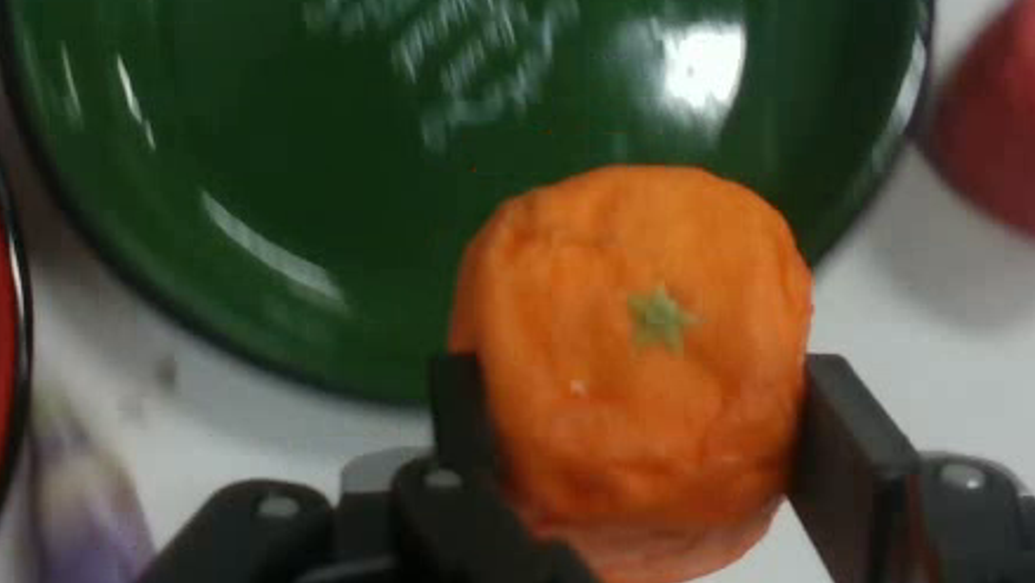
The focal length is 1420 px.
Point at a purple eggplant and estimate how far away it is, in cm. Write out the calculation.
Location: (88, 520)
Endpoints: (35, 531), (145, 523)
Size in pixels = sqrt((145 - 35)**2 + (531 - 523)**2) = 110 px
Actual size ~ 2.3 cm
Depth = focal length * actual size / size in pixels = 1420 * 2.3 / 110 = 29.7 cm
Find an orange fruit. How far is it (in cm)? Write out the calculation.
Location: (633, 300)
Endpoints: (484, 376), (802, 376)
Size in pixels = 802 - 484 = 318 px
Actual size ~ 3.8 cm
Depth = focal length * actual size / size in pixels = 1420 * 3.8 / 318 = 17.0 cm
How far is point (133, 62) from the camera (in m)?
0.36
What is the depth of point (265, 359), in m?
0.32
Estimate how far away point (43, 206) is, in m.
0.36
